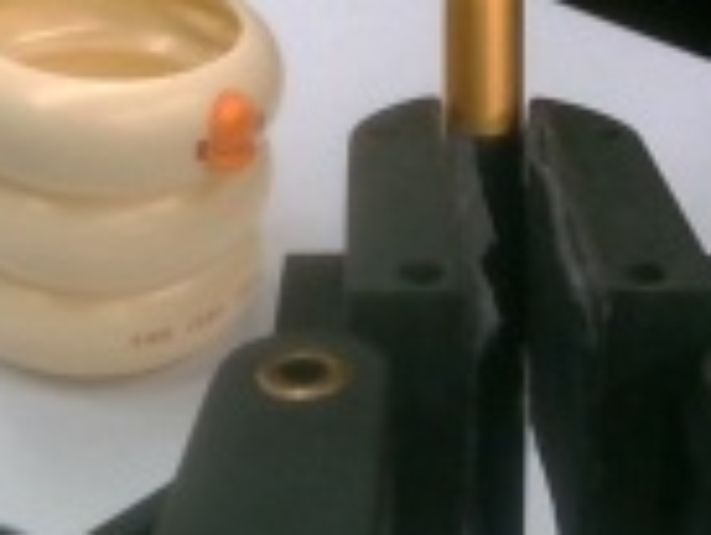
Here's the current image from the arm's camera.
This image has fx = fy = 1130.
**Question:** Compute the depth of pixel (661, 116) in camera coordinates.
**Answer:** It's roughly 52.2 cm from the lens.

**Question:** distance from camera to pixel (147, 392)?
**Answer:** Its depth is about 33.8 cm.

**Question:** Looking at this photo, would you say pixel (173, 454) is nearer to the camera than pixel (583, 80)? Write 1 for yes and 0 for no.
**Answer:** 1

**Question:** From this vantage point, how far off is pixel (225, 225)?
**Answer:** 31.8 cm or so.

